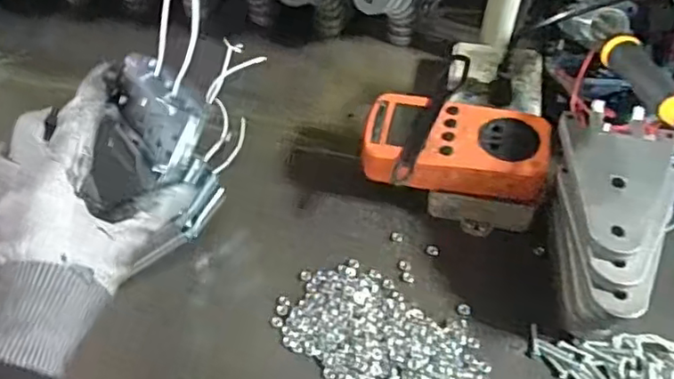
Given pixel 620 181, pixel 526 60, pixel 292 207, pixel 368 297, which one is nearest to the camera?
pixel 620 181

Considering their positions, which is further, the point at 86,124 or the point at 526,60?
the point at 526,60

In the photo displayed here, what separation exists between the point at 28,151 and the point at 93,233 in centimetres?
6.0

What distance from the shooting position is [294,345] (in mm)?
431

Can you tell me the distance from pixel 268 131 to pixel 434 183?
164mm

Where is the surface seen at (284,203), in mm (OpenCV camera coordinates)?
(-43, 11, 501)

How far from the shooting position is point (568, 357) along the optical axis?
0.429 metres

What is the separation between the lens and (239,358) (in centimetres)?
43.0

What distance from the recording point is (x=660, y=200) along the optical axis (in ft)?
1.308

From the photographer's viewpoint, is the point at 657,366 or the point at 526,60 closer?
the point at 657,366

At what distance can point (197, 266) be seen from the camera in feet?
1.538

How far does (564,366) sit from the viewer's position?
42.6cm

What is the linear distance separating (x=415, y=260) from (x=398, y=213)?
0.150ft

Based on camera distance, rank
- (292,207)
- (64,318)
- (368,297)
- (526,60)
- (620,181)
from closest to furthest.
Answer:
(64,318) < (620,181) < (368,297) < (292,207) < (526,60)

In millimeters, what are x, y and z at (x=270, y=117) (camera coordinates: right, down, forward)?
(-61, -65, 555)

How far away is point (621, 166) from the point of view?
1.346 ft

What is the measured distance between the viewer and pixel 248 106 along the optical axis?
554mm

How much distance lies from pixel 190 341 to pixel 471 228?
0.224m

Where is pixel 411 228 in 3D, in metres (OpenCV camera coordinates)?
(0.056, 0.029, 0.493)

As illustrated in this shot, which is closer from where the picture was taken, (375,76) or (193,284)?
(193,284)

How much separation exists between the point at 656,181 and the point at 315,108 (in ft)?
0.937

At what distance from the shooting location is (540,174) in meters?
0.437

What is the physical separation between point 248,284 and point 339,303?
0.069m
